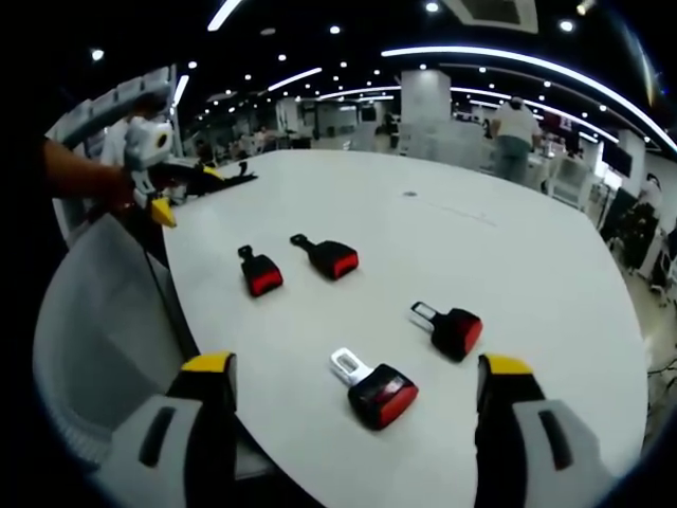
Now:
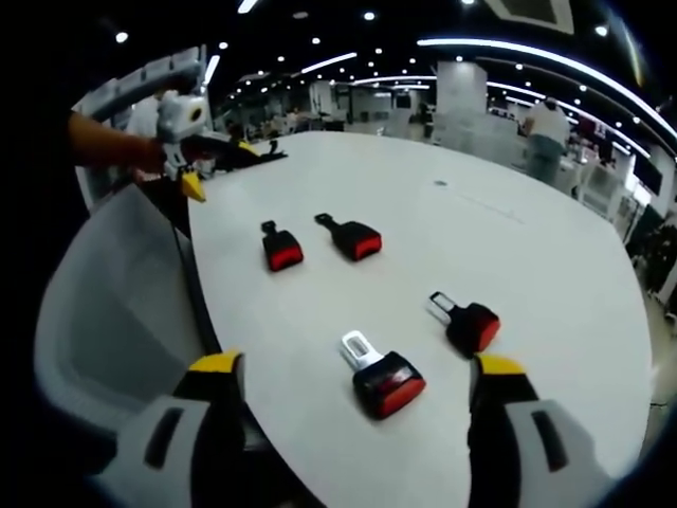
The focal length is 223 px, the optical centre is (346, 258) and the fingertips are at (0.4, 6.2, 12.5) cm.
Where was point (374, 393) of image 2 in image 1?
[372, 405]
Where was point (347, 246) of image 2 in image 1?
[325, 265]
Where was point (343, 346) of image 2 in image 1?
[333, 364]
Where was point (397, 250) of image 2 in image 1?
[373, 264]
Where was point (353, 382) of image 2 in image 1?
[348, 397]
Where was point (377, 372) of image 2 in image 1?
[370, 384]
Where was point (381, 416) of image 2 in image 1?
[380, 426]
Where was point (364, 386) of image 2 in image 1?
[360, 400]
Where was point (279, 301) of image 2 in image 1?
[264, 325]
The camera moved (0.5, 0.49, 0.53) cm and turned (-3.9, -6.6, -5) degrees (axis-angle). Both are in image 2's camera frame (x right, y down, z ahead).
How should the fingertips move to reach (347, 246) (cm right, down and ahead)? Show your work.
Match in image 1: (325, 265)
Lens distortion: small
With the camera's turn undone = (325, 265) rotated by (3.9, 6.6, 5) degrees = (351, 249)
Shift in x = 351 - 347 = 4 px, too small to triangulate
Estimated depth ≈ 30.9 cm
Right of the camera = (x - centre x) · depth / focal length = (347 - 346) · 30.9 / 223 = 0.1 cm
Down from the camera = (y - centre y) · depth / focal length = (246 - 258) · 30.9 / 223 = -1.7 cm
From the fingertips = (right, down, depth) - fingertips = (0.1, -1.7, 30.9) - (0.4, 6.2, 12.5) = (-0.3, -7.9, 18.4) cm
Would the fingertips close on that exact spot? no
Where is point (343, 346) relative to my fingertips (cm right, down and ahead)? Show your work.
Match in image 1: (333, 364)
Lens distortion: small
With the camera's turn undone = (333, 364) rotated by (3.9, 6.6, 5) degrees = (350, 345)
Shift in x = 350 - 343 = 7 px, too small to triangulate
Estimated depth ≈ 21.1 cm
Right of the camera ≈ -0.3 cm
Down from the camera ≈ 8.8 cm
From the fingertips = (right, down, depth) - fingertips = (-0.3, 8.8, 21.1) - (0.4, 6.2, 12.5) = (-0.7, 2.6, 8.6) cm
Would the fingertips close on that exact spot? no
